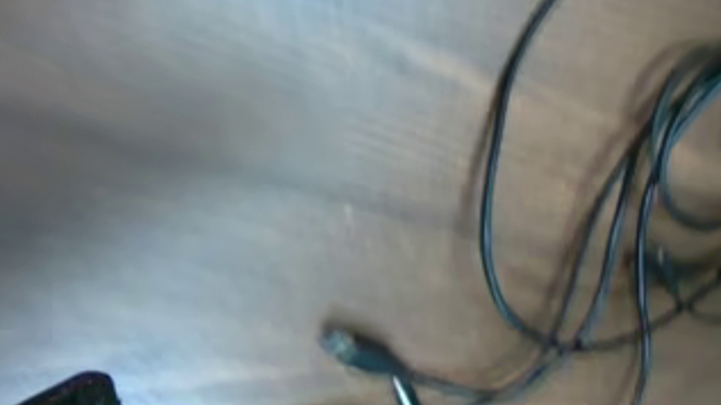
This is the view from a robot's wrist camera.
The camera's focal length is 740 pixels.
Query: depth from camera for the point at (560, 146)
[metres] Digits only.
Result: 0.373
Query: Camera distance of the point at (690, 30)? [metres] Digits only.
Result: 0.376
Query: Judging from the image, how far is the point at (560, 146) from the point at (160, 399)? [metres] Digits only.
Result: 0.223
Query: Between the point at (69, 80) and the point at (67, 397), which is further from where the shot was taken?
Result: point at (69, 80)
